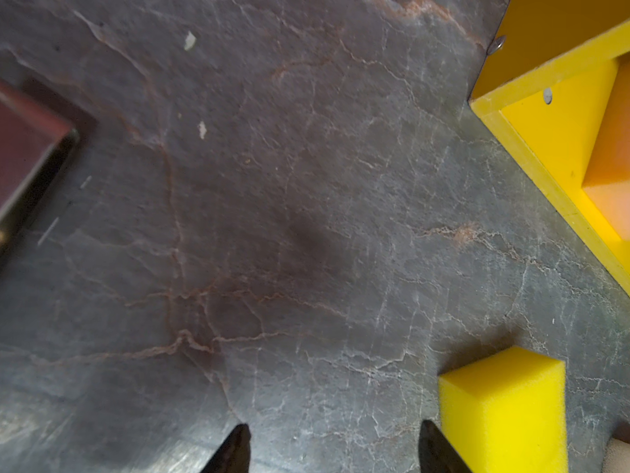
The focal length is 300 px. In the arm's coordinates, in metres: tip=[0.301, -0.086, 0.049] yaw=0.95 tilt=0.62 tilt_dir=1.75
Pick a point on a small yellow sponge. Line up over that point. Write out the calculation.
Small yellow sponge: at (500, 396)
Where the gripper would land: (288, 389)
Gap right in the image ≈ 0.098 m
Gap up in the image ≈ -0.012 m
Image right, in the arm's axes = (cos(yaw), sin(yaw)) = (cos(0.95), sin(0.95)) = (0.582, 0.813)
Image up, in the arm's axes = (-sin(yaw), cos(yaw)) = (-0.813, 0.582)
Move = gap right * image right + gap up * image up = 0.098 * (0.582, 0.813) + (-0.012) * (-0.813, 0.582) = (0.067, 0.073) m
Target = tip + move = (0.301, -0.086) + (0.067, 0.073) = (0.368, -0.013) m
Length of the move = sqrt(0.067^2 + 0.073^2) = 0.099 m
Lined up to begin with (within 0.02 m)? 0.099 >= 0.02, so no
